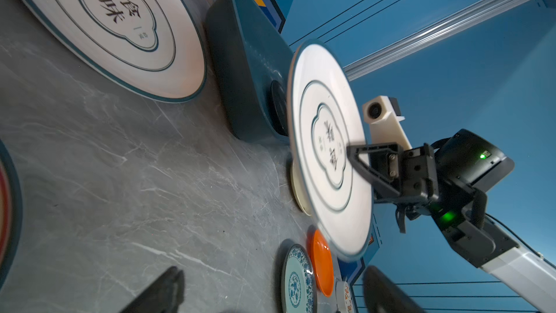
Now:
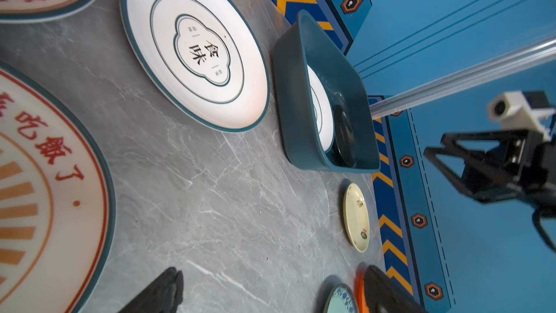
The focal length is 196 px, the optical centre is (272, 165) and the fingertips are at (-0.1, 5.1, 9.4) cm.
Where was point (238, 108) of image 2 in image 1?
[172, 77]
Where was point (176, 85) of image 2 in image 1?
[88, 43]
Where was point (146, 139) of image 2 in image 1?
[54, 107]
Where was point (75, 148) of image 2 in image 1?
out of view
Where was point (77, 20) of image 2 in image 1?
out of view
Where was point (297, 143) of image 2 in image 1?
[242, 116]
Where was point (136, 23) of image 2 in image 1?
out of view
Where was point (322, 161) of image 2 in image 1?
[270, 131]
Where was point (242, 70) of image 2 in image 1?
[172, 36]
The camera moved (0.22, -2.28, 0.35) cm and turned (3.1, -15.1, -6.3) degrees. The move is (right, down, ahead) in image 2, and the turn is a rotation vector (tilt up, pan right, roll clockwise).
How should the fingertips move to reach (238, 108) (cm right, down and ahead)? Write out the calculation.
In image 1: (172, 77)
Lens distortion: small, but non-square pixels can throw off triangulation
Depth by eye ~ 25.6 cm
Right of the camera ~ -4.5 cm
Down from the camera ~ -7.0 cm
Offset = (right, down, depth) - fingertips = (-4.5, -7.0, 25.6) - (-0.1, 5.1, 9.4) = (-4.4, -12.1, 16.2) cm
Between the fingers? no
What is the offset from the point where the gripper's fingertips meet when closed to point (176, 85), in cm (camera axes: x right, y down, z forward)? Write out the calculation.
In image 1: (88, 43)
Lens distortion: small
Without the rotation = (88, 43) rotated by (-3.1, 15.1, 6.3) degrees = (181, 63)
Disparity in y = 63 - 85 = -22 px
Pixels from centre = 63 - 165 = -102 px
Depth = (focal length * move down - pixels from centre * move ahead) / disparity = (196 * (-2.28) - (-102) * 0.35) / (-22) = (-446.88 - (-35.7)) / (-22) = -411.18 / (-22) = 18.7 cm
Right of the camera ~ -9.1 cm
Down from the camera ~ -7.2 cm
Offset = (right, down, depth) - fingertips = (-9.1, -7.2, 18.7) - (-0.1, 5.1, 9.4) = (-9.0, -12.3, 9.3) cm
Between the fingers? no
